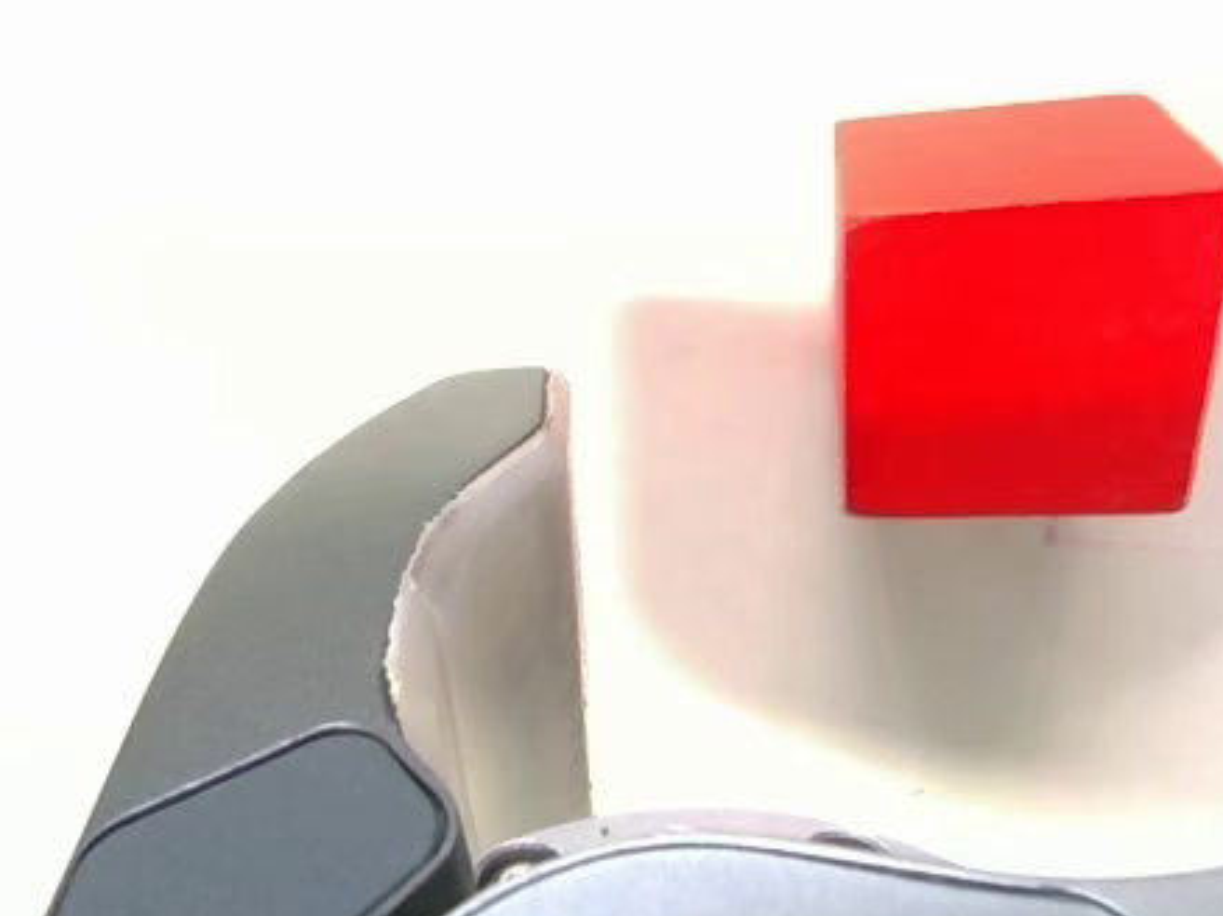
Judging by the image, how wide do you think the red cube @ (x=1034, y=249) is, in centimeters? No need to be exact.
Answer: Roughly 4 cm
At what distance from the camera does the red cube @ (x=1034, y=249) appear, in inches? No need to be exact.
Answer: Roughly 5 in
